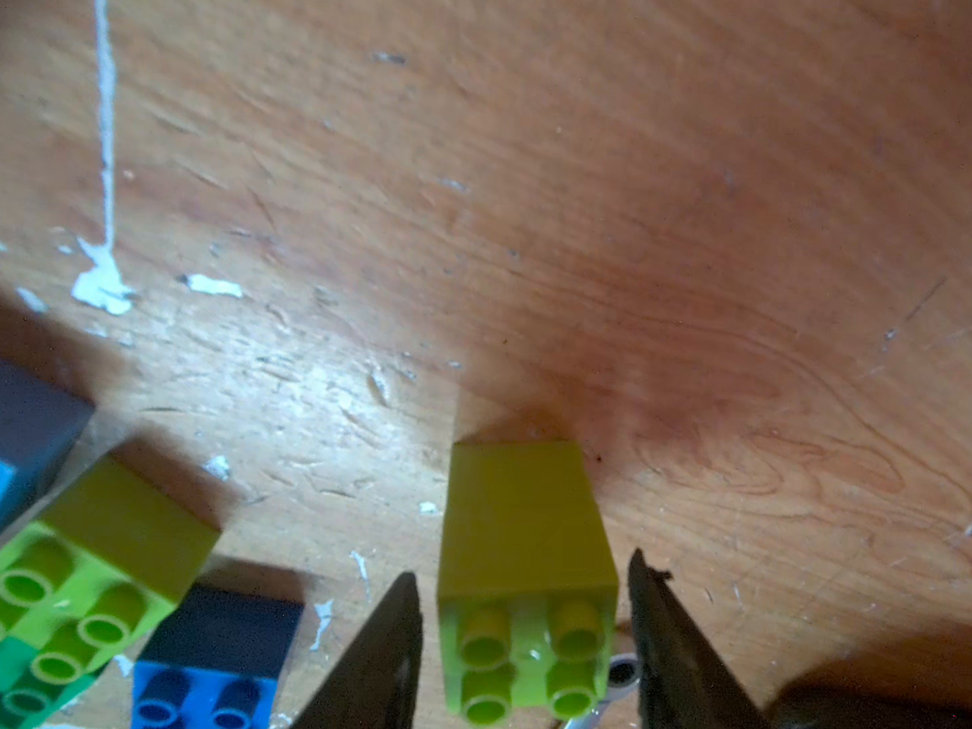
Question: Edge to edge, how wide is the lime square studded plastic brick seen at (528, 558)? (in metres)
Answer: 0.032 metres

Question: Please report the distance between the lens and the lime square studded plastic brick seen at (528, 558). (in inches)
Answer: 3.3 inches

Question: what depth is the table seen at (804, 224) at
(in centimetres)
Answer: 9.6 centimetres

